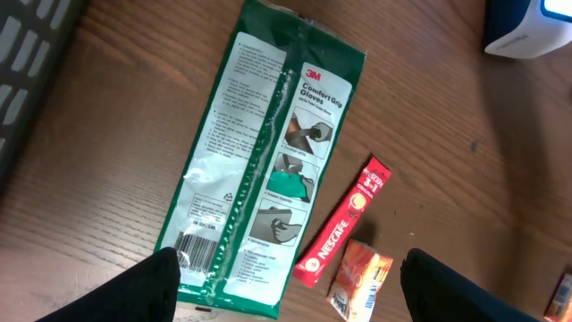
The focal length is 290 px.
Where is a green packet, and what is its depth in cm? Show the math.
Location: (287, 80)
Opposite edges: (194, 143), (318, 186)
Size in pixels = √((318 − 194)² + (186 − 143)²) = 131 px
True size ≈ 12.9 cm
Depth = focal length × true size ÷ size in pixels = 290 × 12.9 ÷ 131 = 28.6 cm
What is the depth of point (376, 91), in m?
0.33
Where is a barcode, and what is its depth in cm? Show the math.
Location: (195, 249)
Opposite edges: (175, 247), (211, 258)
Size in pixels = √((211 − 175)² + (258 − 247)²) = 38 px
True size ≈ 3.5 cm
Depth = focal length × true size ÷ size in pixels = 290 × 3.5 ÷ 38 = 26.7 cm
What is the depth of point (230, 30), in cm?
28.1
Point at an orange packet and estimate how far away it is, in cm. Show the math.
Location: (364, 267)
Opposite edges: (337, 275), (377, 291)
Size in pixels = √((377 − 337)² + (291 − 275)²) = 43 px
True size ≈ 4.5 cm
Depth = focal length × true size ÷ size in pixels = 290 × 4.5 ÷ 43 = 30.3 cm
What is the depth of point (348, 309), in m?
0.28
